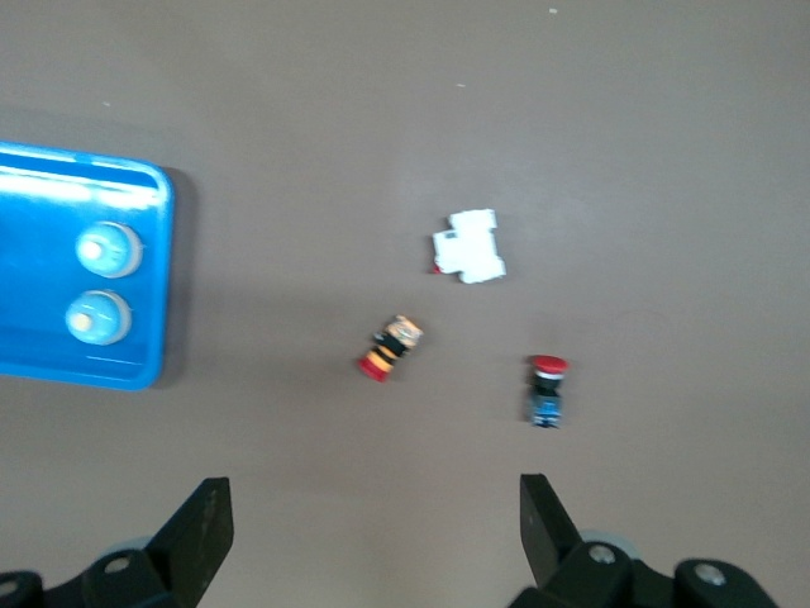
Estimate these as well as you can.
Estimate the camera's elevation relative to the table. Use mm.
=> 574mm
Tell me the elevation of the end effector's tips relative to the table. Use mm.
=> 420mm
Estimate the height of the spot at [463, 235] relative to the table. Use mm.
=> 35mm
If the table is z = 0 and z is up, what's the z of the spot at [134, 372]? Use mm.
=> 21mm
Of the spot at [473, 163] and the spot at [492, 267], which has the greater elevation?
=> the spot at [492, 267]
